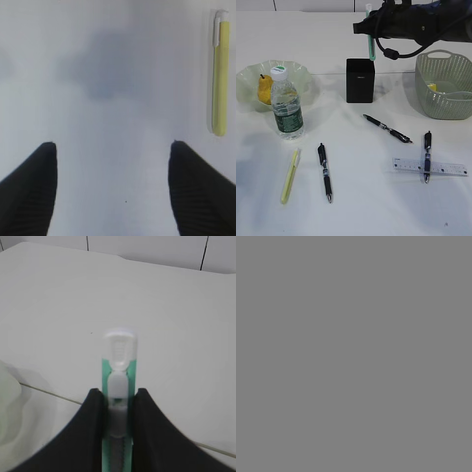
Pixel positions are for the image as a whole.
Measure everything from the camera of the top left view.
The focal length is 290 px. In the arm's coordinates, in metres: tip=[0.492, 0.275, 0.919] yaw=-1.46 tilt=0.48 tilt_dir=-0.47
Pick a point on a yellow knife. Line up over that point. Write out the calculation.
Yellow knife: at (220, 73)
Spot straight below the gripper: (67, 125)
Gap right in the picture ≈ 0.156 m
Gap up in the picture ≈ 0.052 m
Picture right, in the arm's axes = (cos(yaw), sin(yaw)) = (cos(-1.46), sin(-1.46)) = (0.111, -0.994)
Picture up, in the arm's axes = (-sin(yaw), cos(yaw)) = (0.994, 0.111)
Move = gap right × picture right + gap up × picture up = 0.156 × (0.111, -0.994) + 0.052 × (0.994, 0.111) = (0.069, -0.149) m
Target = tip + move = (0.492, 0.275) + (0.069, -0.149) = (0.561, 0.126) m
Length of the move = √(0.069² + (-0.149)²) = 0.164 m
Already lined up (within 0.02 m)? 0.164 ≥ 0.02, so no
